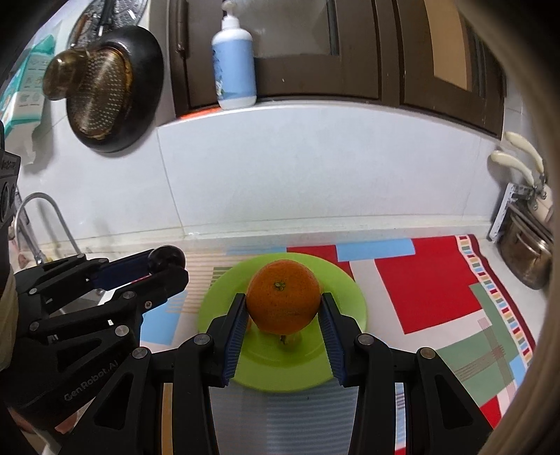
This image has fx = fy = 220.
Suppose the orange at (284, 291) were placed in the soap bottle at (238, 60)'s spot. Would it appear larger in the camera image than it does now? no
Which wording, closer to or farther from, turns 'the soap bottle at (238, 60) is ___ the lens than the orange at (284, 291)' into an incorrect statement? closer to
